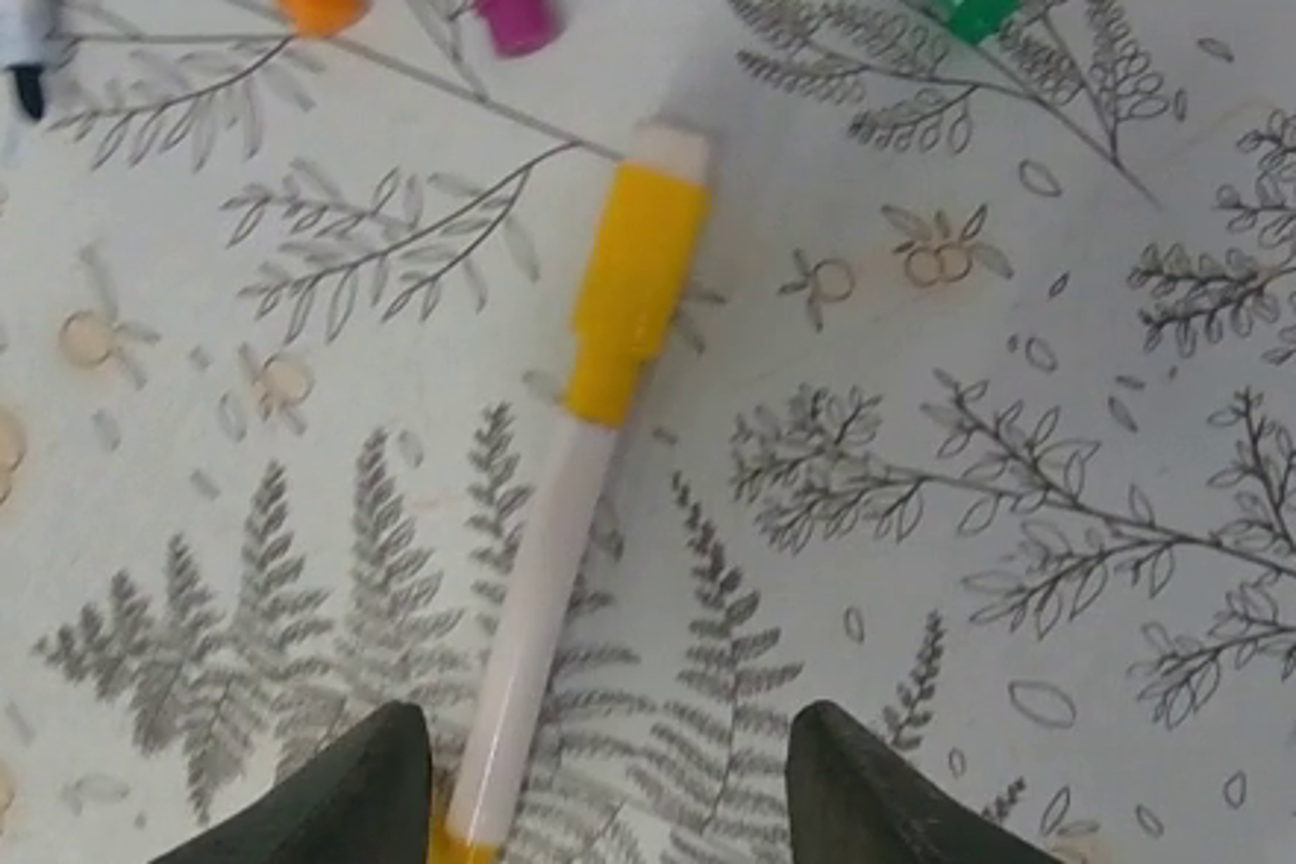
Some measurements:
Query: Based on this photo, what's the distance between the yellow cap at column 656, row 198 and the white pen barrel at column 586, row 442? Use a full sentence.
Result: A straight line from the yellow cap at column 656, row 198 to the white pen barrel at column 586, row 442 would be 3.7 cm long.
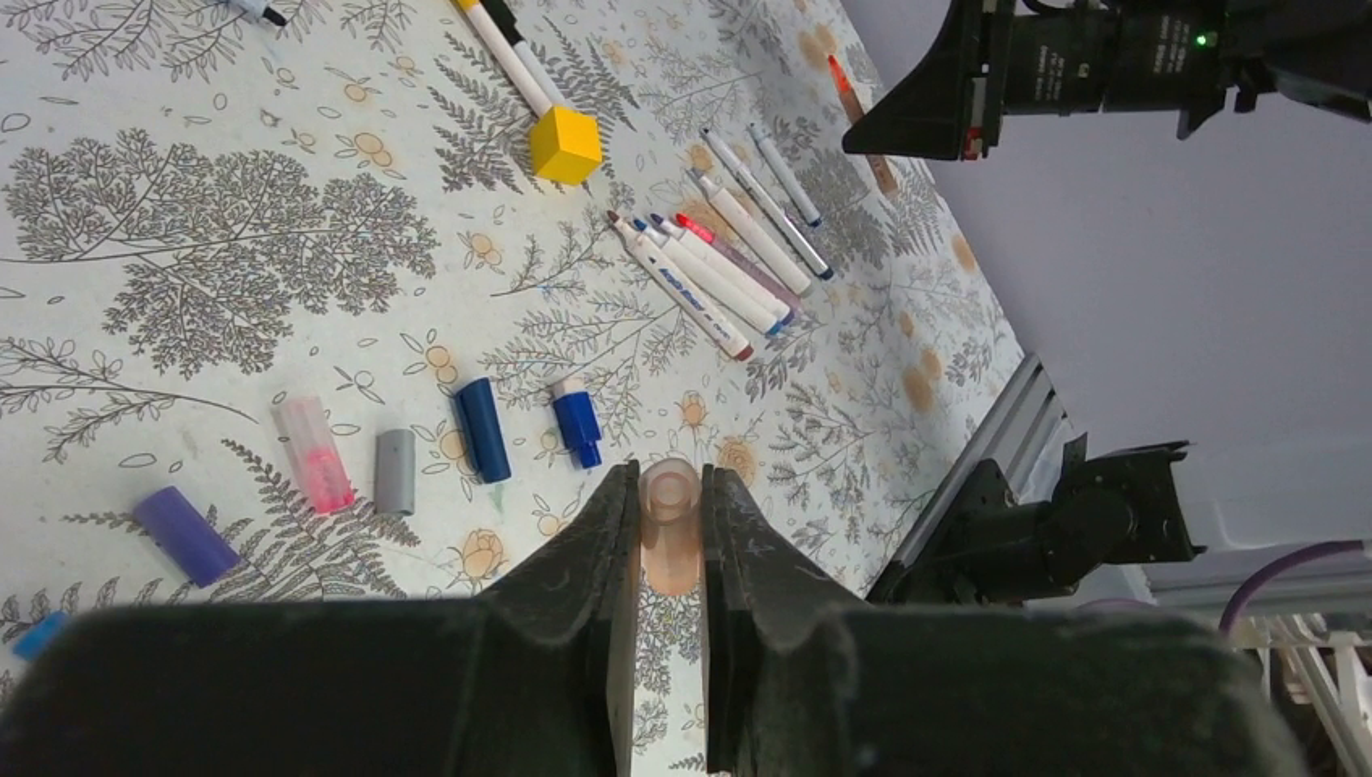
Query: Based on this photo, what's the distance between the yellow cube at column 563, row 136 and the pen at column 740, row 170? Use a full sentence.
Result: A straight line from the yellow cube at column 563, row 136 to the pen at column 740, row 170 would be 15.7 cm long.
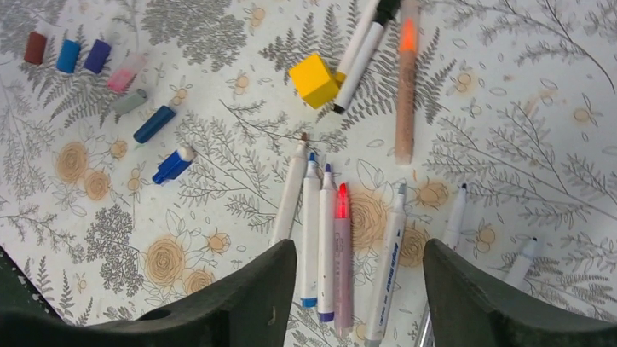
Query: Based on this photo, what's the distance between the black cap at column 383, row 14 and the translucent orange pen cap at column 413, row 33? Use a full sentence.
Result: A straight line from the black cap at column 383, row 14 to the translucent orange pen cap at column 413, row 33 would be 2.8 cm long.
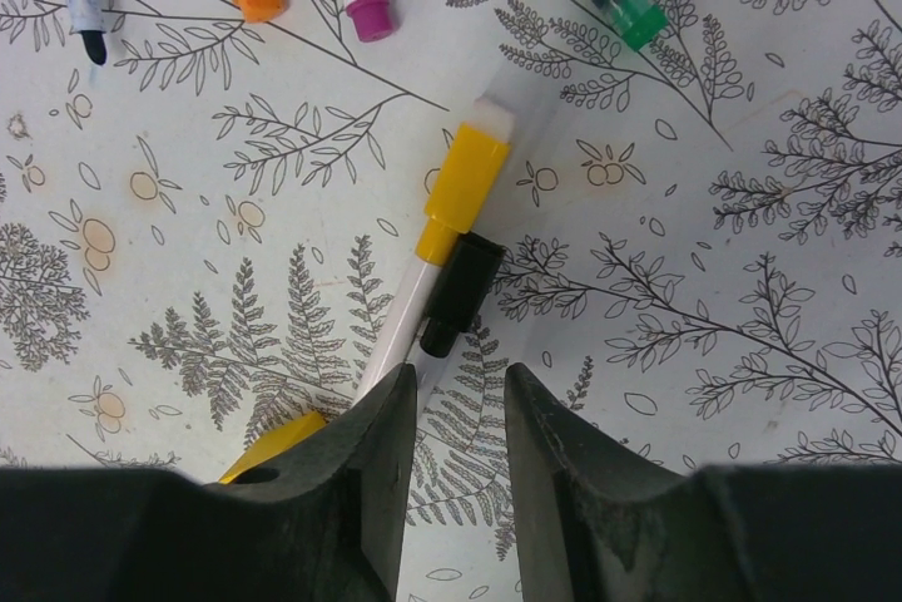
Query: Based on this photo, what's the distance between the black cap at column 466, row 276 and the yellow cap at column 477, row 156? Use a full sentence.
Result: A straight line from the black cap at column 466, row 276 to the yellow cap at column 477, row 156 would be 3.0 cm long.
